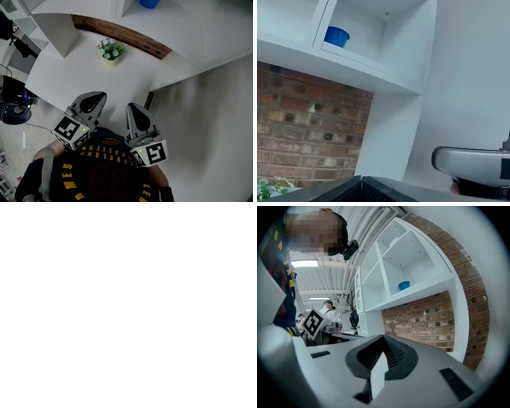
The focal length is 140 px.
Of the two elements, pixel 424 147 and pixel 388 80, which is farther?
pixel 424 147

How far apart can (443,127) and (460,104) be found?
0.422 ft

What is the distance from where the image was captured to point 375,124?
20.31 inches

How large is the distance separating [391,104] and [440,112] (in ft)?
1.07

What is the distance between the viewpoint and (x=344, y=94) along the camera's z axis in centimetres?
58.8

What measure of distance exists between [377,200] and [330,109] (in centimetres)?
52.5

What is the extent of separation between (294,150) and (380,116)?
373 mm

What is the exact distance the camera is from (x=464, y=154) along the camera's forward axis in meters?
0.11

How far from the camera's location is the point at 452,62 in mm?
679

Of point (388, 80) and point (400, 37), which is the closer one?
point (388, 80)

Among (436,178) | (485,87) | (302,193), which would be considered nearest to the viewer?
(302,193)

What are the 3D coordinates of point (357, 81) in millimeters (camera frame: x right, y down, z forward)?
(-75, -58, 404)

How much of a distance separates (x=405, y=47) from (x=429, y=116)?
399 mm

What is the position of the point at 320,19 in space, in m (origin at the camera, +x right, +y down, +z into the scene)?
(-0.109, -0.153, 0.223)

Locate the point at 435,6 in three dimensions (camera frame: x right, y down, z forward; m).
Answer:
(0.177, -0.307, 0.414)

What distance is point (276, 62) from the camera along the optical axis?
0.33m

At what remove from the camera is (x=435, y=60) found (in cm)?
76.6

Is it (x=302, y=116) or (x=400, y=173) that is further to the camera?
(x=302, y=116)

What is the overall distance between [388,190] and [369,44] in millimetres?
555

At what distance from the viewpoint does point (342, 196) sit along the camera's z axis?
0.238ft

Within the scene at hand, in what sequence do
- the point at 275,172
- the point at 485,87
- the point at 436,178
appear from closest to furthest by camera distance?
the point at 275,172 → the point at 485,87 → the point at 436,178

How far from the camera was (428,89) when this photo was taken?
2.516 ft

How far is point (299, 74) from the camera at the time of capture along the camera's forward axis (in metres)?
0.47
